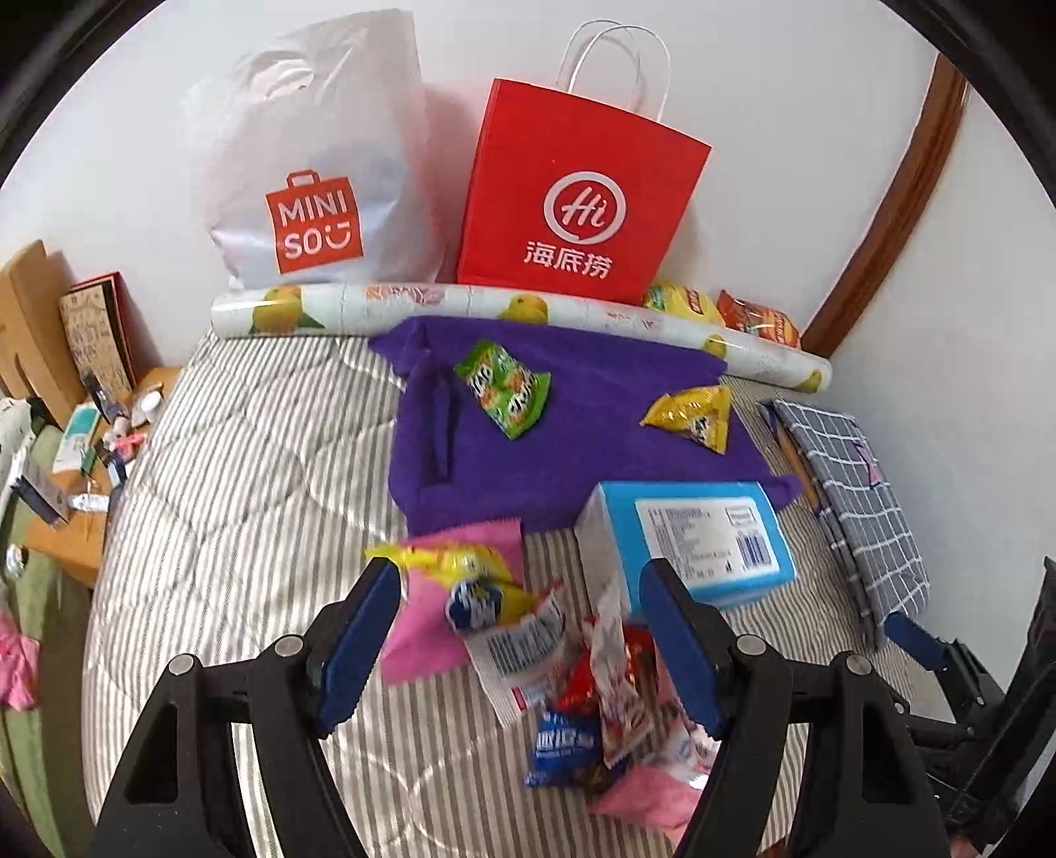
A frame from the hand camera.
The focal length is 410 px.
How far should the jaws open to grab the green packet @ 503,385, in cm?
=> 4.9 cm
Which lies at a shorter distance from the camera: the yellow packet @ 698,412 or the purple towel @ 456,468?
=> The purple towel
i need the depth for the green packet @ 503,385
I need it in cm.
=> 32.8 cm
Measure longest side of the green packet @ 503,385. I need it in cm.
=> 8.2 cm
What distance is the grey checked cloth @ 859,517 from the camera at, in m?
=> 0.361 m
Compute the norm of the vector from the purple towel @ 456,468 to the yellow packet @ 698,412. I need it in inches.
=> 9.2 in
